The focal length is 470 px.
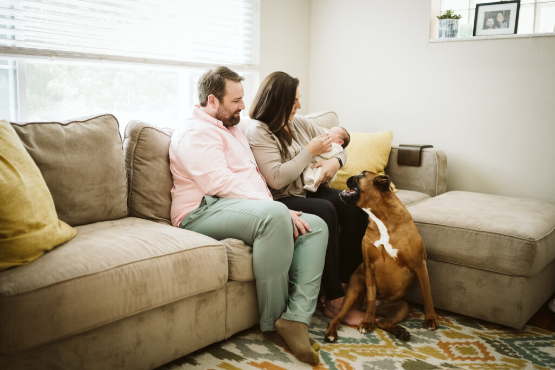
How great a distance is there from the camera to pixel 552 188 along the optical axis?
9.55 feet

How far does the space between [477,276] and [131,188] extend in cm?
162

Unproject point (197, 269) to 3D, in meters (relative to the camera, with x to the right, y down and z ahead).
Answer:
(-0.29, 0.30, 1.66)

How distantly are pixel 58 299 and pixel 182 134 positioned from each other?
923 millimetres

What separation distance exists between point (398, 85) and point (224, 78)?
1755 mm

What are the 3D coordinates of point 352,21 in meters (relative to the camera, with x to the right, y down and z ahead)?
(0.58, -1.27, 3.60)

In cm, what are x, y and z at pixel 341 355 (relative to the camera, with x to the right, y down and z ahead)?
(25, 66, 180)

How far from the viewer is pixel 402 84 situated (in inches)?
134

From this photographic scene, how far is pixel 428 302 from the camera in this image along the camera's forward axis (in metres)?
2.07

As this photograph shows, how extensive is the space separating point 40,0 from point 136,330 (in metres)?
1.67

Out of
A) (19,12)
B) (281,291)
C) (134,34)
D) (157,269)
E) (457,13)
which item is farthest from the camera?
(457,13)

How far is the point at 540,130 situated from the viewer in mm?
2916

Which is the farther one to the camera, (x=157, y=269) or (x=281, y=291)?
(x=281, y=291)

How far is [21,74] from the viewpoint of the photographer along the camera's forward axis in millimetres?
2271

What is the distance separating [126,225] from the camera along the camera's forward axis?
6.23 feet

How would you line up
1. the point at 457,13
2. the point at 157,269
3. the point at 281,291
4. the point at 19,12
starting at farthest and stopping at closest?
the point at 457,13 → the point at 19,12 → the point at 281,291 → the point at 157,269

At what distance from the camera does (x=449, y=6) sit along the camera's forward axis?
3.29 meters

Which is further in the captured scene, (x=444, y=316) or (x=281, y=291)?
(x=444, y=316)

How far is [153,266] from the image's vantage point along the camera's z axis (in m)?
1.54

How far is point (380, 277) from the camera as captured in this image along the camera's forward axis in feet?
6.79

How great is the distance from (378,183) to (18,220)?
1384mm

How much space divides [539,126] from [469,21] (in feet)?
2.87

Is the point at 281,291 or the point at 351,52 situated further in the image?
the point at 351,52
